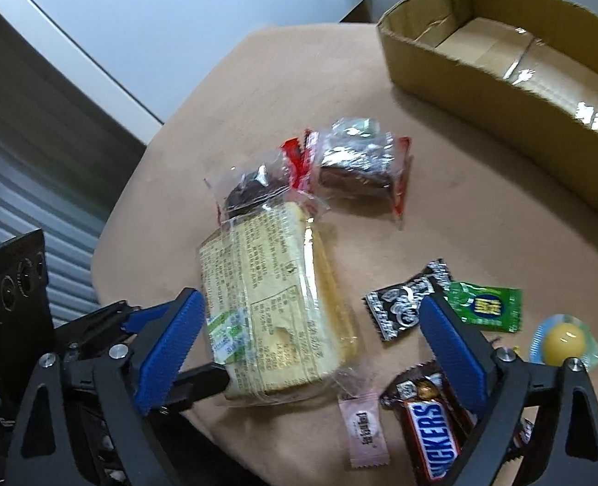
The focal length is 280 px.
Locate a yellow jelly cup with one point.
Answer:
(563, 339)

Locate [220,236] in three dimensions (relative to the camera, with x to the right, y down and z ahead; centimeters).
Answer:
(-5.0, -0.4, 17.7)

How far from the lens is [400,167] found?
158 mm

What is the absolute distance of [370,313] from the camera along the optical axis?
153 millimetres

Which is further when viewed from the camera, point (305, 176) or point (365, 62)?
point (365, 62)

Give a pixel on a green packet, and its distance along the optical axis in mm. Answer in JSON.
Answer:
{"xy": [487, 307], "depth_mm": 123}

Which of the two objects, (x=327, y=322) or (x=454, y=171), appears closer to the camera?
(x=327, y=322)

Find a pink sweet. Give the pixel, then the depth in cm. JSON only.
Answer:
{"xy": [365, 431], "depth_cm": 12.8}

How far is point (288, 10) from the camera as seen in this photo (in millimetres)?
406

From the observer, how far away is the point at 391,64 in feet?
0.576

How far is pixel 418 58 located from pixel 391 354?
0.182m

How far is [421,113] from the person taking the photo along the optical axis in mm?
187

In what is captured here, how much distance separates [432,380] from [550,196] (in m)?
0.135

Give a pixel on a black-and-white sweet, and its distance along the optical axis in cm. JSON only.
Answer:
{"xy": [404, 297], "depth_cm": 14.1}

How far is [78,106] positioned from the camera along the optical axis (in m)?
0.325

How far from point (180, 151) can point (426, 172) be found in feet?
0.889

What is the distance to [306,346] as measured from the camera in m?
0.129

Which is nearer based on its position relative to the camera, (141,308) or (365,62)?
(141,308)

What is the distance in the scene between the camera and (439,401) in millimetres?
110

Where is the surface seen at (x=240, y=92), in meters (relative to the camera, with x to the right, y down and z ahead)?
(-0.071, -0.176, 0.297)

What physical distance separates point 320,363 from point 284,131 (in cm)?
19.4
